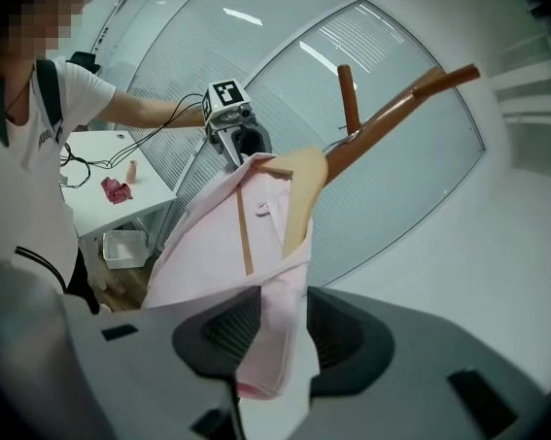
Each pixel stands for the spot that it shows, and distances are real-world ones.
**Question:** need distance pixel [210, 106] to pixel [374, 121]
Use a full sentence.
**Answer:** The actual distance between pixel [210, 106] and pixel [374, 121] is close to 11.1 in.

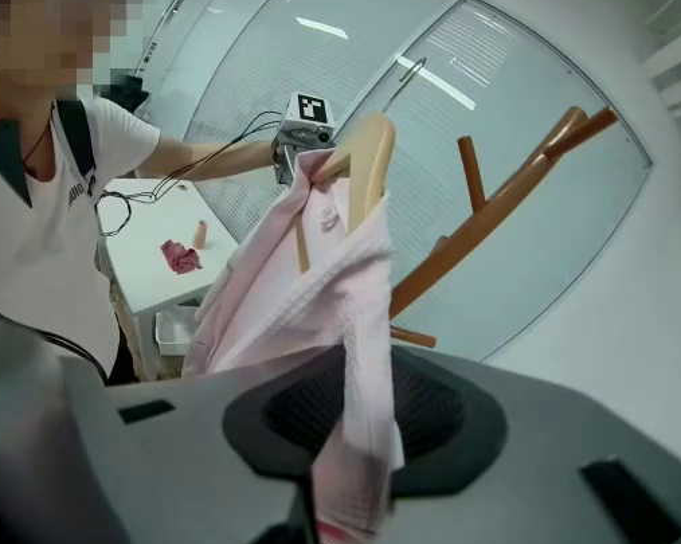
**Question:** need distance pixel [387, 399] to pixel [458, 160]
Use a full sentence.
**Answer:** The actual distance between pixel [387, 399] and pixel [458, 160] is close to 25.8 in.

